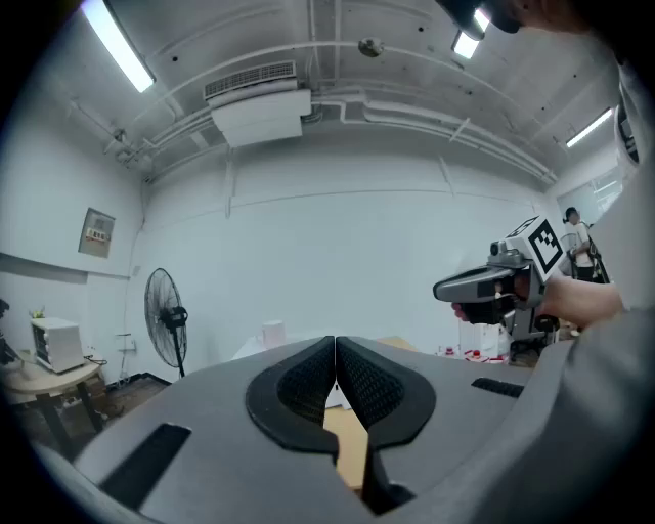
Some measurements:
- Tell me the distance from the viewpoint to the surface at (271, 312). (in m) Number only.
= 1.371
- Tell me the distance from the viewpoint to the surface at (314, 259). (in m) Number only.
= 1.445
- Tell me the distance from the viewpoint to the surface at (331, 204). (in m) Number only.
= 1.534
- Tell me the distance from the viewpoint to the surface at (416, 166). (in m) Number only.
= 1.628
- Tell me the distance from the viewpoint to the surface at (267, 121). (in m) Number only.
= 1.241
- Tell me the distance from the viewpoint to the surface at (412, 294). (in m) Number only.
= 1.387
